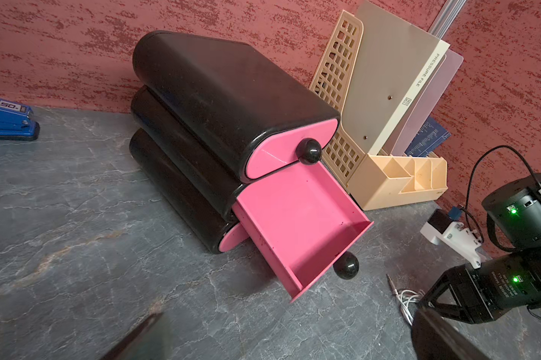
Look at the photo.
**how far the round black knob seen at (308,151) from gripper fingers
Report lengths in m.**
0.214 m.

